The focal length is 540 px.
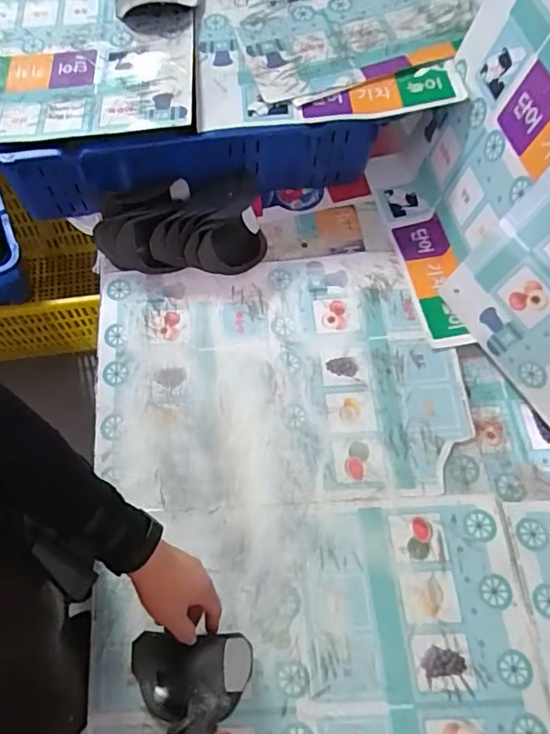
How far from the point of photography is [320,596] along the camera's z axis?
700 mm

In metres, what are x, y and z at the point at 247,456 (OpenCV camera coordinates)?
(-0.042, 0.126, 0.763)

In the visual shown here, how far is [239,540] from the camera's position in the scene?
28.37 inches

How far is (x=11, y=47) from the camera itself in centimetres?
85.0

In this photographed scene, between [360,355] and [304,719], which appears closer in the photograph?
[304,719]

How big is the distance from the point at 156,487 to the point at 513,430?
510 mm

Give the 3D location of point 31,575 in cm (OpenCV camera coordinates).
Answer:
(-23.0, 19.5, 48.5)

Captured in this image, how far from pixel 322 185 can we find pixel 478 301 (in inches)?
13.51

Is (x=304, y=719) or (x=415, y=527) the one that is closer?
(x=304, y=719)

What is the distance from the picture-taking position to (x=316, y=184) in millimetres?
976

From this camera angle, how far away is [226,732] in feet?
2.078

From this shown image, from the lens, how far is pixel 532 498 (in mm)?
776

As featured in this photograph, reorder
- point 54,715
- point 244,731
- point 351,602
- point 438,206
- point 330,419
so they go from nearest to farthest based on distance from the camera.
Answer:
point 54,715 → point 244,731 → point 351,602 → point 330,419 → point 438,206

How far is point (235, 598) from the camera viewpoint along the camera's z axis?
0.689 m

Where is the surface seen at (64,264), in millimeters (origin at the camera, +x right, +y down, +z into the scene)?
(-716, -349, 1752)

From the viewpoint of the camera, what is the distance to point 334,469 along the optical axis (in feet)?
2.509

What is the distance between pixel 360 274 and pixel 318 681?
1.913 ft

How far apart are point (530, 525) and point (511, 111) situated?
0.544m

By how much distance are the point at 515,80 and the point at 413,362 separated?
39.2 cm

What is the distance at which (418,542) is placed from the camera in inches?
28.95

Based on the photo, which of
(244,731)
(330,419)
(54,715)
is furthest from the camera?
(330,419)

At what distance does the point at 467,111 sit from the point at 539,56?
0.123m

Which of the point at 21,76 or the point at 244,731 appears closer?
the point at 244,731
